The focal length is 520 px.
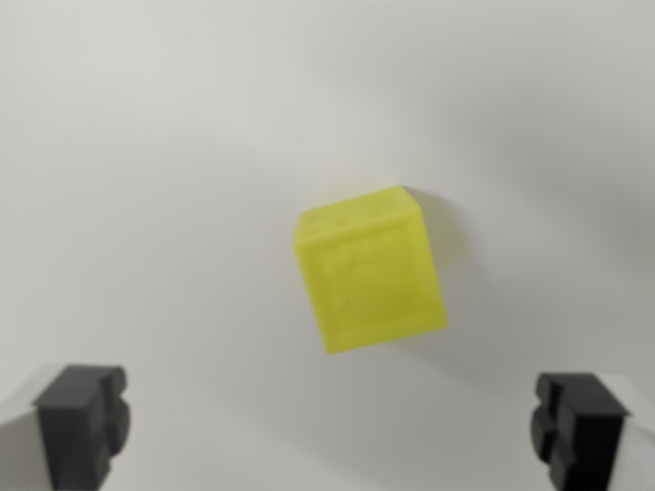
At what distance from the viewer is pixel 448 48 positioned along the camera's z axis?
239mm

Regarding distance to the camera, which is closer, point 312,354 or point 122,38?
point 122,38

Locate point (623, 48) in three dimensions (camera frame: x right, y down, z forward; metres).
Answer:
(0.131, -0.090, 0.237)

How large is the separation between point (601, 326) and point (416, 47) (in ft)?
0.558

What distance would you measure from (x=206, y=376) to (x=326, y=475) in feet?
0.292

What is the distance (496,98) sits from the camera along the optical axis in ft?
0.801

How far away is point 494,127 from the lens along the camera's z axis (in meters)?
0.247

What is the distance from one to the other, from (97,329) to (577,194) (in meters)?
0.255

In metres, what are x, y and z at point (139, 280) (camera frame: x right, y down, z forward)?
(-0.101, 0.017, 0.270)

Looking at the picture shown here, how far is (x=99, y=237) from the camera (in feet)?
0.866

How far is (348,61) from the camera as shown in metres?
0.241

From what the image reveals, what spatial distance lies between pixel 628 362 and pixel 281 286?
0.614 feet

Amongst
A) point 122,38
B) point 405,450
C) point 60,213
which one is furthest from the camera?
point 405,450

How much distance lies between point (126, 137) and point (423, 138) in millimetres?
143

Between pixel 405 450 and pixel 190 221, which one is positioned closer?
pixel 190 221

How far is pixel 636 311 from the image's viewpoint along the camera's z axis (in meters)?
0.268

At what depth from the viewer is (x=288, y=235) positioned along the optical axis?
0.263 meters

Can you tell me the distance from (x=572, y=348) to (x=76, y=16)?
292 millimetres

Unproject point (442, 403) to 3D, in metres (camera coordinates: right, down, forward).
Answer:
(0.058, 0.085, 0.283)

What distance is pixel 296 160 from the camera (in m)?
0.253

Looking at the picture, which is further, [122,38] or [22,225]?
[22,225]

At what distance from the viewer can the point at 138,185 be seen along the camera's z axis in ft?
0.844

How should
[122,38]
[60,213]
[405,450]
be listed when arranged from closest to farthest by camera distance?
[122,38]
[60,213]
[405,450]
